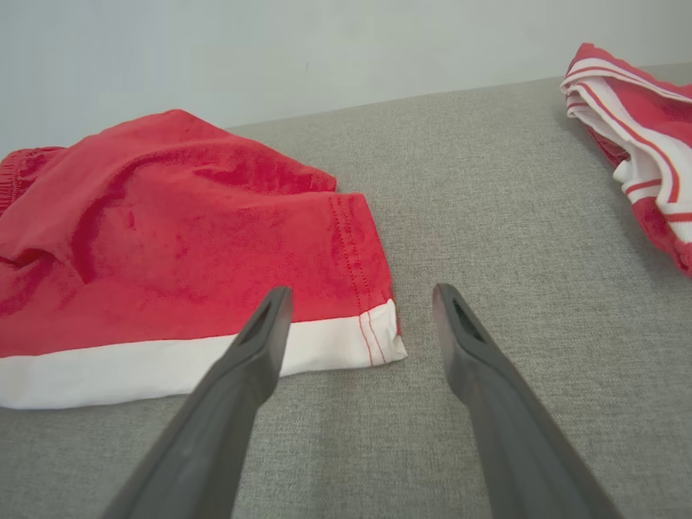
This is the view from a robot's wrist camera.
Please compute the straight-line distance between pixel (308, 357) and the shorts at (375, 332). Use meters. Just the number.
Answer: 0.033
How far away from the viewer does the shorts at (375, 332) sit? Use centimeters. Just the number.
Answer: 15.0
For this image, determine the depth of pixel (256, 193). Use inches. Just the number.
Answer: 8.0
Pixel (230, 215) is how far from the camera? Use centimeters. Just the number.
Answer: 19.0
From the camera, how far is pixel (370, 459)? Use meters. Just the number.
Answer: 0.129
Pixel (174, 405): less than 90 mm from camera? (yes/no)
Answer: no
